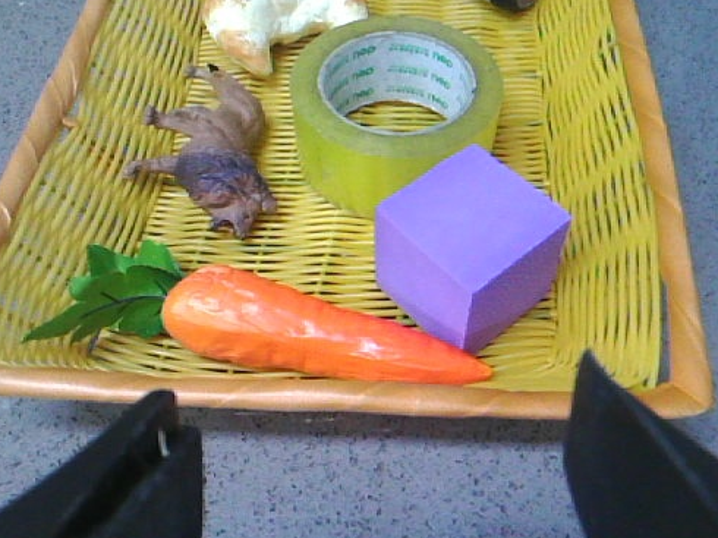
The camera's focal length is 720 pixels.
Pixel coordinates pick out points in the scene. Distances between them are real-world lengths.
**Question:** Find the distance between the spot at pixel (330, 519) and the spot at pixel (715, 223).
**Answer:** 0.254 metres.

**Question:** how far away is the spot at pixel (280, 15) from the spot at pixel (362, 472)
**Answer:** 0.272 metres.

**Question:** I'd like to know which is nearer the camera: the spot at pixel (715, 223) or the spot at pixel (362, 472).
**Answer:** The spot at pixel (362, 472).

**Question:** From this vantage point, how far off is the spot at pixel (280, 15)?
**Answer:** 0.432 metres.

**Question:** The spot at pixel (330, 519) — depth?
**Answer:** 0.304 metres.

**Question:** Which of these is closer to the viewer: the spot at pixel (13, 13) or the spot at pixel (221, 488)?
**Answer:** The spot at pixel (221, 488).

